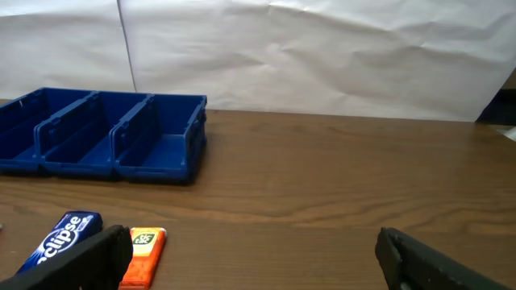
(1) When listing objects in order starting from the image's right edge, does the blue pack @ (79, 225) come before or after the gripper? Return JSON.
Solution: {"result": "after"}
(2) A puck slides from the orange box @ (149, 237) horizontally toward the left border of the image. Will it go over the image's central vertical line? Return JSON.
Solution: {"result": "no"}
